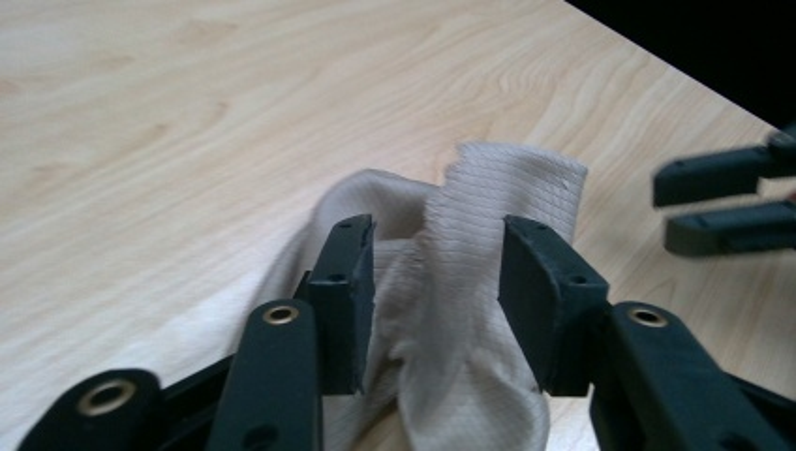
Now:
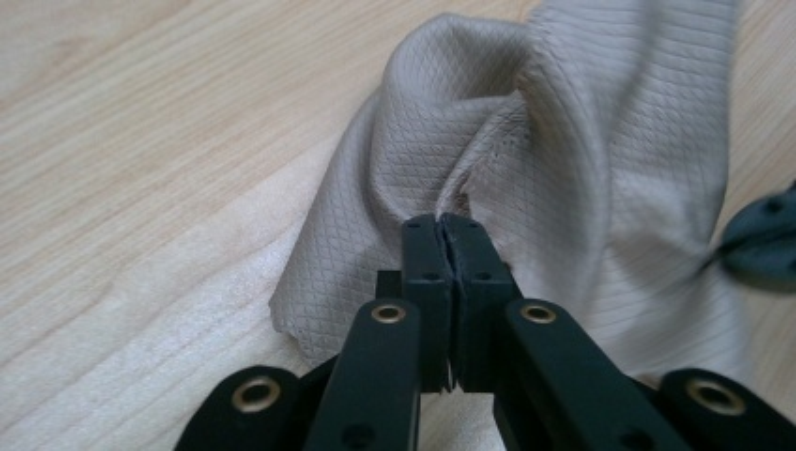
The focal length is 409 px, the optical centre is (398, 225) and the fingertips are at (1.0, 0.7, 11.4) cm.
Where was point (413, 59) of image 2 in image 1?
[338, 206]
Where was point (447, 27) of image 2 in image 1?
[367, 182]
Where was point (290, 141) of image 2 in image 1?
[231, 265]
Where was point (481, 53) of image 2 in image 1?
[393, 204]
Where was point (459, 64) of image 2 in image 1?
[375, 210]
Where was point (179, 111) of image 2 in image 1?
[136, 235]
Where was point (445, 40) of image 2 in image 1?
[365, 191]
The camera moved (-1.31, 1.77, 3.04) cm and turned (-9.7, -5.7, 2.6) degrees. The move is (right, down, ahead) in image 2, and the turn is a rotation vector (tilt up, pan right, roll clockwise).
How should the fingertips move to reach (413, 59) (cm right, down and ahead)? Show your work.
Same point in image 1: (338, 206)
Lens distortion: small
Corrected for the turn = (338, 206) rotated by (9.7, 5.7, -2.6) degrees = (376, 138)
Parallax in y = 138 − 59 = 79 px
Pixels from centre = 138 − 225 = -87 px
Depth = (focal length × move down − pixels from centre × move ahead) / parallax = (409 × 1.77 − (-87) × 3.04) / 79 = (723.93 − (-264.48)) / 79 = 988.41 / 79 = 12.5 cm
Right of the camera = (x − centre x) × depth / focal length = (413 − 398) × 12.5 / 409 = 0.5 cm
Down from the camera = (y − centre y) × depth / focal length = (59 − 225) × 12.5 / 409 = -5.1 cm
Offset = (right, down, depth) − fingertips = (0.5, -5.1, 12.5) − (1.0, 0.7, 11.4) = (-0.5, -5.8, 1.1) cm
Between the fingers? no
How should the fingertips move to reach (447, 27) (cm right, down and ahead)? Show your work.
Same point in image 1: (367, 182)
Lens distortion: small
Corrected for the turn = (367, 182) rotated by (9.7, 5.7, -2.6) degrees = (404, 111)
Parallax in y = 111 − 27 = 84 px
Pixels from centre = 111 − 225 = -114 px
Depth = (focal length × move down − pixels from centre × move ahead) / parallax = (409 × 1.77 − (-114) × 3.04) / 84 = (723.93 − (-346.56)) / 84 = 1070.49 / 84 = 12.7 cm
Right of the camera = (x − centre x) × depth / focal length = (447 − 398) × 12.7 / 409 = 1.5 cm
Down from the camera = (y − centre y) × depth / focal length = (27 − 225) × 12.7 / 409 = -6.1 cm
Offset = (right, down, depth) − fingertips = (1.5, -6.1, 12.7) − (1.0, 0.7, 11.4) = (0.5, -6.8, 1.3) cm
Between the fingers? no
